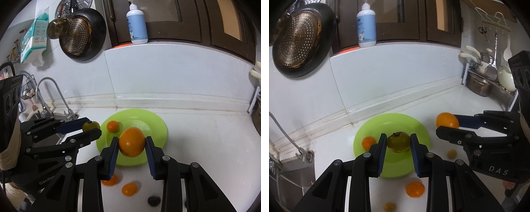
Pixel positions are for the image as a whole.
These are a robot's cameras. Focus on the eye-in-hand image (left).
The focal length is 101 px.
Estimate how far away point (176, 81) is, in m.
0.32
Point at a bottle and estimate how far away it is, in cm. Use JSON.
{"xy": [137, 27], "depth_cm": 23.1}
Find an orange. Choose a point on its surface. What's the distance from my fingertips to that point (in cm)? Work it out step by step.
Where the fingertips would meet: pixel (132, 139), depth ≈ 12.9 cm
Orange: pixel (132, 142), depth ≈ 10.2 cm
Ahead = object depth − fingertip depth = 10.2 − 12.9 = -2.7 cm
Right of the fingertips ≈ -0.1 cm
Down from the fingertips ≈ -0.5 cm
Total distance = √(ahead² + right² + down²) = √((-2.7)² + (-0.1)² + (-0.5)²) = 2.7 cm
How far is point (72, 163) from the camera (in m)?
0.07
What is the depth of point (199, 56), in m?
0.23
